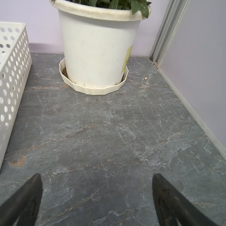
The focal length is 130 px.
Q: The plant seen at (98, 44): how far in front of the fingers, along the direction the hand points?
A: roughly 158 mm
